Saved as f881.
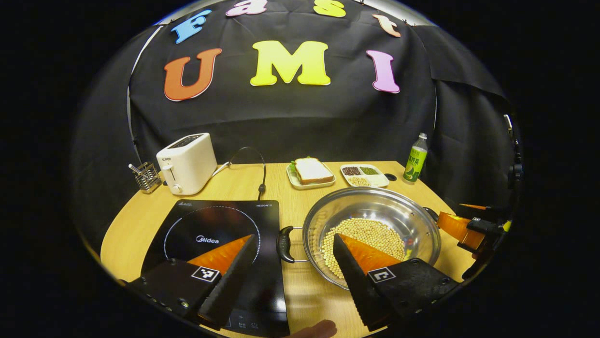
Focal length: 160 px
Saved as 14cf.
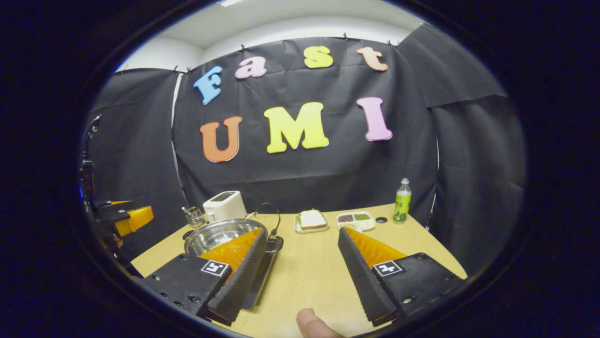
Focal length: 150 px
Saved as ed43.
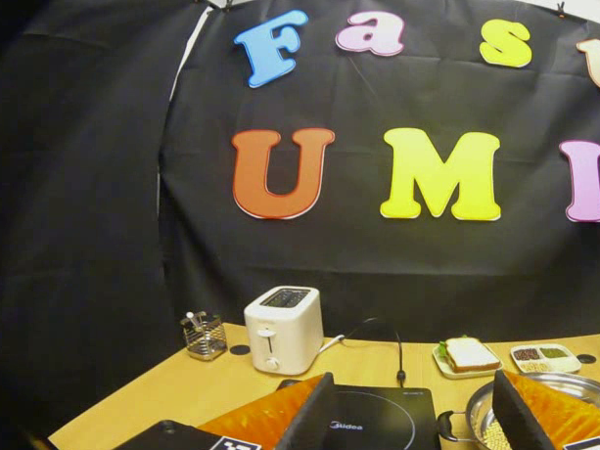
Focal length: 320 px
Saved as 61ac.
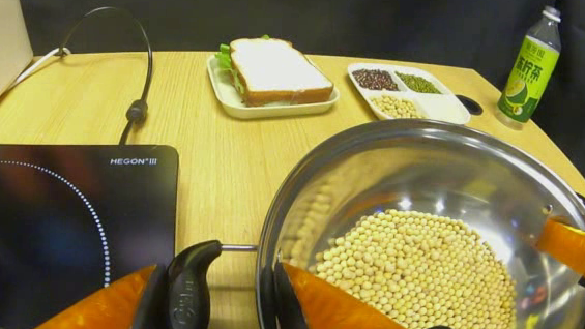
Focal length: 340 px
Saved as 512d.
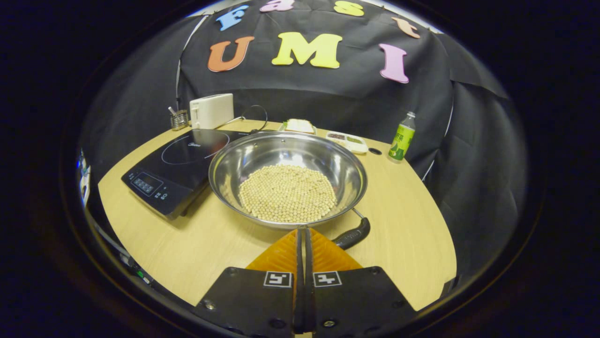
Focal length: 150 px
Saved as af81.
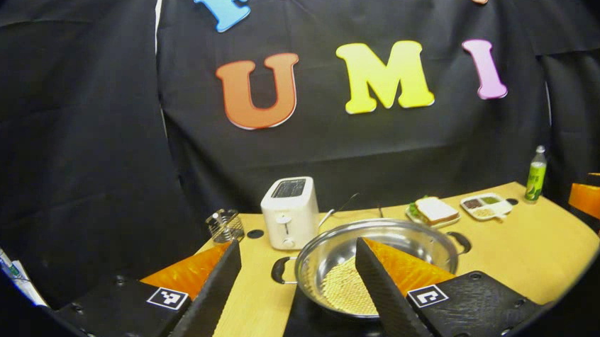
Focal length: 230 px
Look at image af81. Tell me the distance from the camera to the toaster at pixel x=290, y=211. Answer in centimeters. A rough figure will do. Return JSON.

{"result_cm": 50}

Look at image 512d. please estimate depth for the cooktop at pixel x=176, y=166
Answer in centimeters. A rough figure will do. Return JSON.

{"result_cm": 24}

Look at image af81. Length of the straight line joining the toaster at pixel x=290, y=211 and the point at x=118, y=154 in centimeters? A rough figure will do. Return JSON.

{"result_cm": 59}

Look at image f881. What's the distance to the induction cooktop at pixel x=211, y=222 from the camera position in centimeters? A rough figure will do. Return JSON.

{"result_cm": 24}

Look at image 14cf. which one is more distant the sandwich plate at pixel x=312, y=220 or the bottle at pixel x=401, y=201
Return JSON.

{"result": "sandwich plate"}

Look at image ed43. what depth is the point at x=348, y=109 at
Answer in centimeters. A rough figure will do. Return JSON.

{"result_cm": 88}

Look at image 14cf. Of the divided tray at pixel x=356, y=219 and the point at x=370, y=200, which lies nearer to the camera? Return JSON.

{"result": "divided tray at pixel x=356, y=219"}

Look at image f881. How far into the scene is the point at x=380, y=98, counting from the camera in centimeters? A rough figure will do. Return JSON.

{"result_cm": 59}

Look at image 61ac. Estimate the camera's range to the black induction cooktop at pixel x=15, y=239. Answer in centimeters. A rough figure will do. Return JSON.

{"result_cm": 14}

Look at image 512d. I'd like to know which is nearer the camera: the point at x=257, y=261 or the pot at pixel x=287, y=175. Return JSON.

{"result": "point at x=257, y=261"}

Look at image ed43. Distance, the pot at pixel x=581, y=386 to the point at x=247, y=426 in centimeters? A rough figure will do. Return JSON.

{"result_cm": 52}

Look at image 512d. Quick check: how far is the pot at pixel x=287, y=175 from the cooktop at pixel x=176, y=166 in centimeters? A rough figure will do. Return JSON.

{"result_cm": 25}

